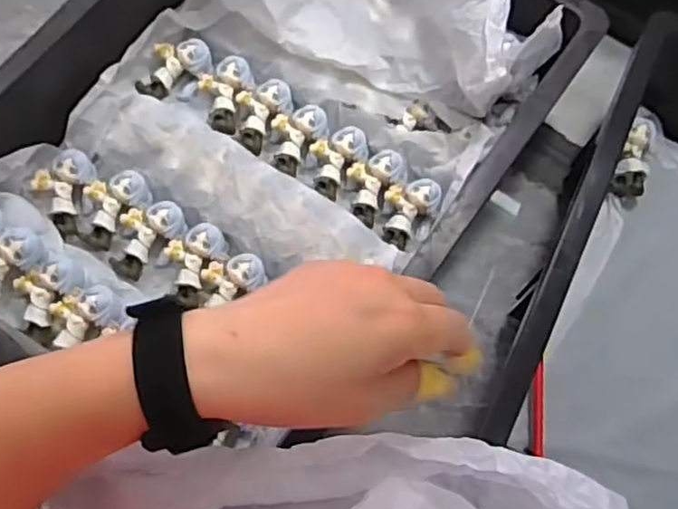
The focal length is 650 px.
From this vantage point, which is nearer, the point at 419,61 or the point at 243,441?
the point at 243,441

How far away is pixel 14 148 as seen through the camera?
45.0cm

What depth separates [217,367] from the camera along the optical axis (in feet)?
0.799

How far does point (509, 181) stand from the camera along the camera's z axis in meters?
0.544

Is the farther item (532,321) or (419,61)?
(419,61)

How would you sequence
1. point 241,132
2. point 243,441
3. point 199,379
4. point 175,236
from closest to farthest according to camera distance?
point 199,379 → point 243,441 → point 175,236 → point 241,132

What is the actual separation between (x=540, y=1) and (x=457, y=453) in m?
0.350

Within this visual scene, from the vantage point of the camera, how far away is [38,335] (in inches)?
16.15

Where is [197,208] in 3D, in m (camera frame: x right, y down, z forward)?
(-0.104, -0.032, 0.475)

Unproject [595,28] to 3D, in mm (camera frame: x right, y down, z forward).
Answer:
(175, -153, 494)

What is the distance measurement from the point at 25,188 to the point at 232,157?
15.0 centimetres

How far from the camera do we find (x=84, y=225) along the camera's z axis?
472mm

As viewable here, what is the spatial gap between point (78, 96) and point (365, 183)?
218 mm

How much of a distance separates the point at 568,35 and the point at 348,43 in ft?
0.516

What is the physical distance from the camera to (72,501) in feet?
1.152

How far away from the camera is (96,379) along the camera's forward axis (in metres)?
0.249

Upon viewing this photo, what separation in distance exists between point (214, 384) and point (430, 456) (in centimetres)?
12.0

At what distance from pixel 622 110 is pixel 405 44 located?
0.162 m

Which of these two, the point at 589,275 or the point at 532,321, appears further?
the point at 589,275

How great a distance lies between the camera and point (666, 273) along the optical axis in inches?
20.24

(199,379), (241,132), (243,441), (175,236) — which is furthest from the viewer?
(241,132)

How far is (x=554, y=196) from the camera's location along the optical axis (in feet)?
1.770

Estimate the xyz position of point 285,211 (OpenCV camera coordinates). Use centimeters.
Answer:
(-4.0, -2.9, 47.4)
